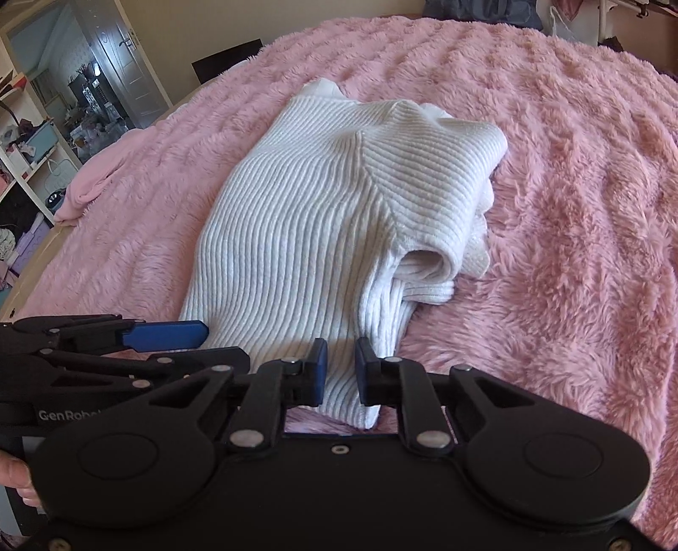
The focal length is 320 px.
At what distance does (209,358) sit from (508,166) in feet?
0.782

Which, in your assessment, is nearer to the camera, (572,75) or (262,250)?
(262,250)

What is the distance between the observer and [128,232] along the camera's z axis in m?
0.297

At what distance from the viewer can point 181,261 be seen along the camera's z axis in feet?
0.822

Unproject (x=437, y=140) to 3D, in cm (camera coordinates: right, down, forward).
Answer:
(6.2, -8.6, 18.4)

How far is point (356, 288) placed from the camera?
158mm

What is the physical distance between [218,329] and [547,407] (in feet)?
0.611

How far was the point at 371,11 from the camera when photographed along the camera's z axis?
47.06 inches

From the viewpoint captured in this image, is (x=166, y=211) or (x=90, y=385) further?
(x=166, y=211)

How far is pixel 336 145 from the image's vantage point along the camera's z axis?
224 mm

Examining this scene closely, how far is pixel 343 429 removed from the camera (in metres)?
0.147

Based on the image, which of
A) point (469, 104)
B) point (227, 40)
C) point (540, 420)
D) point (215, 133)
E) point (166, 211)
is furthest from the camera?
point (227, 40)

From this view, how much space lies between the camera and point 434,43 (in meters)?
0.426

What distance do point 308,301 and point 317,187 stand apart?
75 mm

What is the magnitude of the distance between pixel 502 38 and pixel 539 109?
38.9cm

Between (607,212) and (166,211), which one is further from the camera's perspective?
(166,211)

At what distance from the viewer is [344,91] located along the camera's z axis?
0.348 metres

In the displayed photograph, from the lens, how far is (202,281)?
7.89 inches

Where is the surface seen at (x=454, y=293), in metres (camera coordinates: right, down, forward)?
(0.064, 0.011, 0.170)

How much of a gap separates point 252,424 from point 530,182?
230 millimetres

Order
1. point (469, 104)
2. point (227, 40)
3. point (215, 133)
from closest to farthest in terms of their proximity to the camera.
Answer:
point (469, 104)
point (215, 133)
point (227, 40)

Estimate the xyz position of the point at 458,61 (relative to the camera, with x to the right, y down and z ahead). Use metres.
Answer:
(0.165, -0.300, 0.349)

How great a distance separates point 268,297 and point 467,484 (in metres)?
0.152
